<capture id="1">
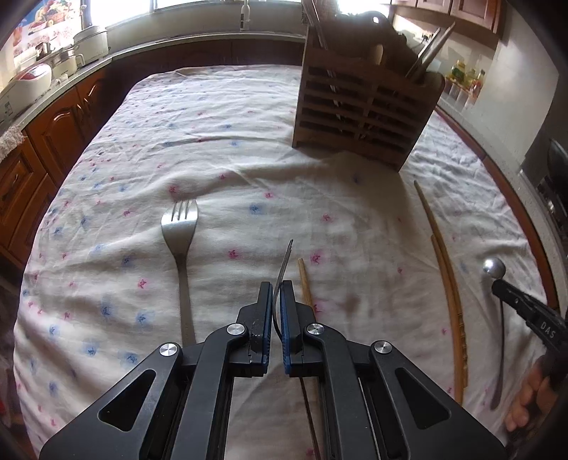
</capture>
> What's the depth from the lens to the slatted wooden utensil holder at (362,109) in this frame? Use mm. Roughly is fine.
183 millimetres
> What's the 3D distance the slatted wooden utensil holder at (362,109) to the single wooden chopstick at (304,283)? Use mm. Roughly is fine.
177 millimetres
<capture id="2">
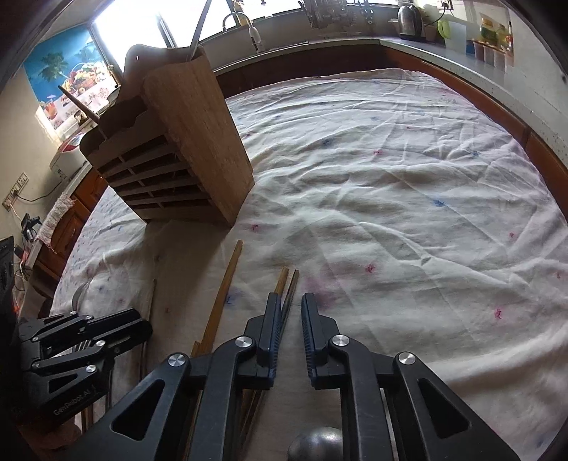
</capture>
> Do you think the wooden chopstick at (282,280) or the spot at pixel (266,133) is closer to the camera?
the wooden chopstick at (282,280)
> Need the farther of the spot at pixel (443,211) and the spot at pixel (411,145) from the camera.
the spot at pixel (411,145)
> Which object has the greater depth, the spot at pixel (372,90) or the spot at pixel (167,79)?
the spot at pixel (372,90)
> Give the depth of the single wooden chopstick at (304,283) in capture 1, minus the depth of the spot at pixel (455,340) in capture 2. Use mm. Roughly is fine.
57 millimetres
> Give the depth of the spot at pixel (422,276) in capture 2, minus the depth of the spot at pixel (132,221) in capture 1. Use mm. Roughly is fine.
-43 millimetres
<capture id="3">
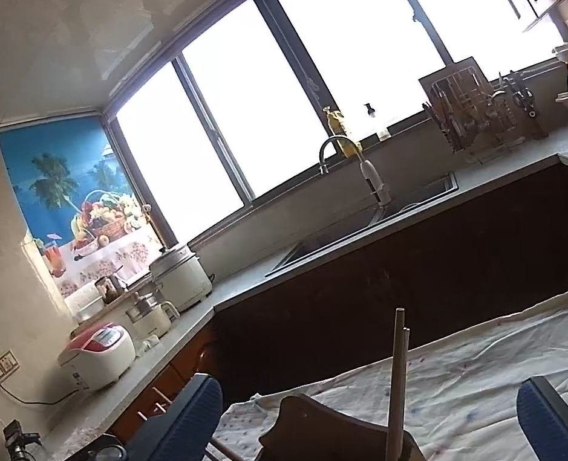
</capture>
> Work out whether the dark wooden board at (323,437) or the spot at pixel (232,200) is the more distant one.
the spot at pixel (232,200)
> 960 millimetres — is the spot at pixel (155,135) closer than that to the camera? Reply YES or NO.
NO
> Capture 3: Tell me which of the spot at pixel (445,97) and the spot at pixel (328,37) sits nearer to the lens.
the spot at pixel (445,97)
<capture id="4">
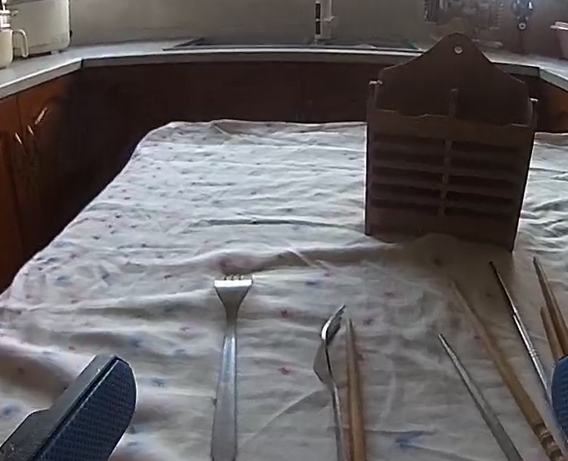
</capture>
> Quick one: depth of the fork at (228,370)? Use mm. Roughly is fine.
298 millimetres
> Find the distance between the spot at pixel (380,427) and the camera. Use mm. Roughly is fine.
254 millimetres
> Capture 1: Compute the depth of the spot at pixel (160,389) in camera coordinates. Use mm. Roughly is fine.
46 millimetres
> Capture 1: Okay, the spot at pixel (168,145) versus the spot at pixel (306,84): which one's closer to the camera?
the spot at pixel (306,84)
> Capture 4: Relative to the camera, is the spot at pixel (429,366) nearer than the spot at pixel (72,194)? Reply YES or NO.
YES
